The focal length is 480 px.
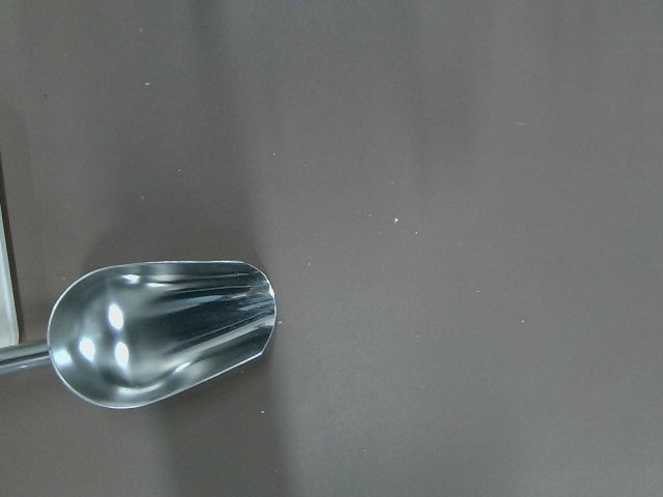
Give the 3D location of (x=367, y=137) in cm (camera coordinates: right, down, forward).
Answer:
(2.5, -7.8, 34.2)

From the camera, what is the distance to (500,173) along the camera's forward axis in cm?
34.3

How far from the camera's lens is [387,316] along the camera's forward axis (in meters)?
0.357

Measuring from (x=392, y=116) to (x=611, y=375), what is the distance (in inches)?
9.98

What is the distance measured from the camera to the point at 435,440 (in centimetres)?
36.7

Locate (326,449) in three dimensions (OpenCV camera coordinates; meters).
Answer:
(-0.005, 0.157, 0.369)

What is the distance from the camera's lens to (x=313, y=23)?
0.333m

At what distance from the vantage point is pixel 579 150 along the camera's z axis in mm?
340

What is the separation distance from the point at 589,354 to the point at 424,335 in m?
0.125

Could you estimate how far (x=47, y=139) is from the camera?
0.345 metres

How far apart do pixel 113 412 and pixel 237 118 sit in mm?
243

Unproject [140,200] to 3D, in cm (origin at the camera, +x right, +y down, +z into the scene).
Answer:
(-14.0, -3.4, 34.9)

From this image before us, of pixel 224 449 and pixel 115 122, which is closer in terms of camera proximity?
pixel 115 122

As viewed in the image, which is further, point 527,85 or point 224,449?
point 224,449

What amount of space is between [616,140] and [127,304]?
1.192 ft

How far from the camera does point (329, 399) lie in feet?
1.197

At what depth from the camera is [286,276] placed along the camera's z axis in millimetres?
355

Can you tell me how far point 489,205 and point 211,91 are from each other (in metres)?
0.215

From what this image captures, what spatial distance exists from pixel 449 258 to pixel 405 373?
0.093 meters

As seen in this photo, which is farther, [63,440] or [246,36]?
[63,440]

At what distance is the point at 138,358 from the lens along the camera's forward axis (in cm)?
33.6
